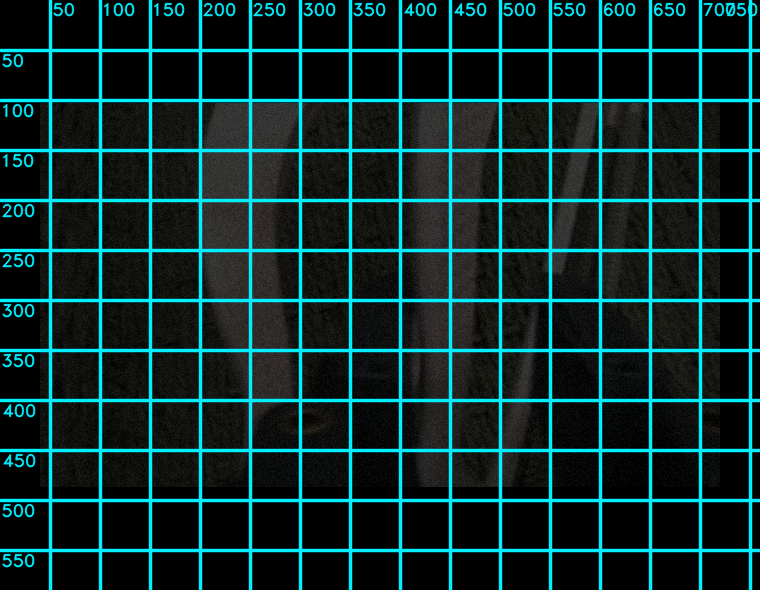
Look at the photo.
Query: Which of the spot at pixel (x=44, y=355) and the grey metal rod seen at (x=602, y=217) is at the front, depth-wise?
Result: The spot at pixel (x=44, y=355).
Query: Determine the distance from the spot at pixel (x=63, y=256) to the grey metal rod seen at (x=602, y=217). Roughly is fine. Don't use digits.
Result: Seven inches.
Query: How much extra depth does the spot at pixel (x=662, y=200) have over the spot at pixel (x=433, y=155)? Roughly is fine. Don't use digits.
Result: Six inches.
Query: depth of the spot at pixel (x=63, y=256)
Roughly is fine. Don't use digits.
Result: Seven inches.
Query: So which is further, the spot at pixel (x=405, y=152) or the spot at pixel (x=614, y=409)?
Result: The spot at pixel (x=405, y=152).
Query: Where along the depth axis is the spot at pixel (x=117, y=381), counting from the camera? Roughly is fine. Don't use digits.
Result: Eight inches.
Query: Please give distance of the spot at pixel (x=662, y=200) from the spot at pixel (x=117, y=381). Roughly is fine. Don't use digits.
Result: Eight inches.
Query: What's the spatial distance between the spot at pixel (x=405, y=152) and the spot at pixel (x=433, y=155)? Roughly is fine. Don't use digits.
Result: Six inches.
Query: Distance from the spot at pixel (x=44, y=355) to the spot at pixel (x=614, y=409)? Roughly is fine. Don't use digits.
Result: Five inches.
